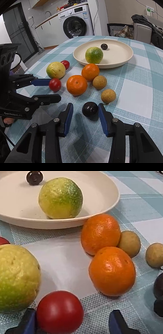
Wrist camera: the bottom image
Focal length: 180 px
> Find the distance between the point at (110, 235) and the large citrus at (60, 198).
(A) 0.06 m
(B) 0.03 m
A
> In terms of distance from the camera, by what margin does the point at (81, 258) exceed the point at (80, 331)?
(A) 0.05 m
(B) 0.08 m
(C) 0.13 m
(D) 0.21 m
A
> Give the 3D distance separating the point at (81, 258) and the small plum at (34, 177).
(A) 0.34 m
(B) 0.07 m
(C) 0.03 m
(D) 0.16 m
D
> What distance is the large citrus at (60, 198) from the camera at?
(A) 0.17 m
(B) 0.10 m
A
